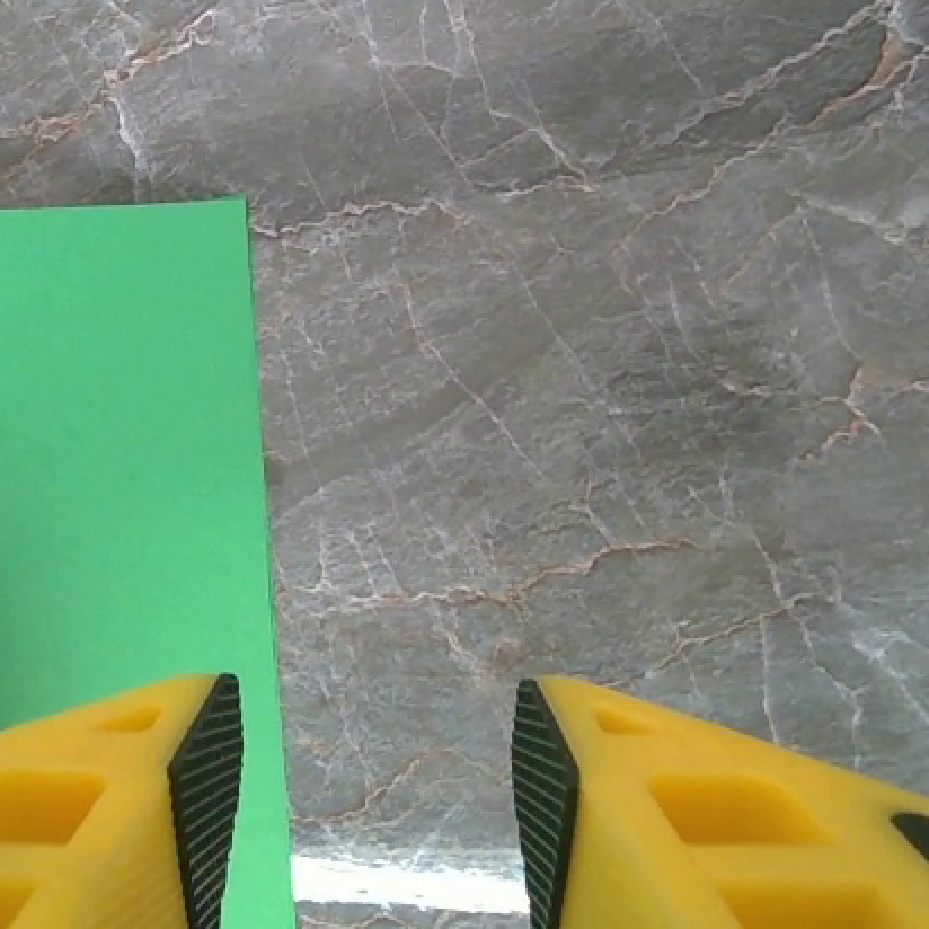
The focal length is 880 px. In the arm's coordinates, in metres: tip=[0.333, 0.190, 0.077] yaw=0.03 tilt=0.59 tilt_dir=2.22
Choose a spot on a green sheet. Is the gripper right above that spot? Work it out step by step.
Green sheet: at (46, 400)
Where the gripper would land: (508, 594)
Gap right in the picture: about -0.087 m
Gap up in the picture: about 0.034 m
Picture right, in the arm's axes = (cos(yaw), sin(yaw)) = (cos(0.03), sin(0.03)) = (1.000, 0.030)
Picture up, in the arm's axes = (-sin(yaw), cos(yaw)) = (-0.030, 1.000)
Move = gap right * picture right + gap up * picture up = -0.087 * (1.000, 0.030) + 0.034 * (-0.030, 1.000) = (-0.088, 0.031) m
Goal = tip + move = (0.333, 0.190) + (-0.088, 0.031) = (0.245, 0.221) m
Length of the move = sqrt((-0.088)^2 + 0.031^2) = 0.093 m
Lined up (within 0.02 m)? 0.093 >= 0.02, so no
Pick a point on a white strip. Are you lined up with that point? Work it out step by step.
White strip: at (382, 885)
Where the gripper would land: (508, 594)
Gap right in the picture: about -0.024 m
Gap up in the picture: about -0.054 m
Picture right, in the arm's axes = (cos(yaw), sin(yaw)) = (cos(0.03), sin(0.03)) = (1.000, 0.030)
Picture up, in the arm's axes = (-sin(yaw), cos(yaw)) = (-0.030, 1.000)
Move = gap right * picture right + gap up * picture up = -0.024 * (1.000, 0.030) + (-0.054) * (-0.030, 1.000) = (-0.022, -0.055) m
Goal = tip + move = (0.333, 0.190) + (-0.022, -0.055) = (0.311, 0.135) m
Length of the move = sqrt((-0.022)^2 + (-0.055)^2) = 0.059 m
Lined up (within 0.02 m)? 0.059 >= 0.02, so no
